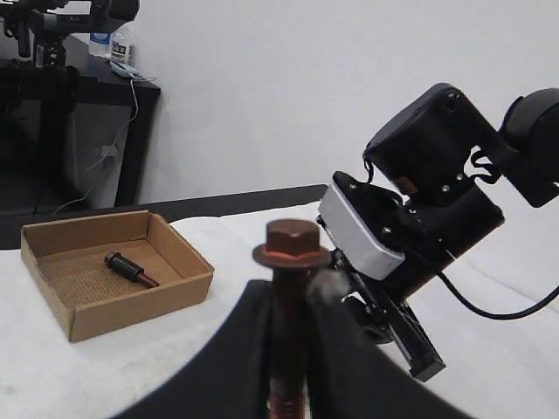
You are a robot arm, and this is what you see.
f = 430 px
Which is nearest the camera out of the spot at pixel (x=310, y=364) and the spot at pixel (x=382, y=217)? The spot at pixel (x=310, y=364)
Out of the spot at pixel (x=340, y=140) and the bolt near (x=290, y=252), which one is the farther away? The spot at pixel (x=340, y=140)
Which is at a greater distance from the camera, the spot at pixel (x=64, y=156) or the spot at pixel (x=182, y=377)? The spot at pixel (x=64, y=156)
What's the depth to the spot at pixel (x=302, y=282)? 10.1 cm
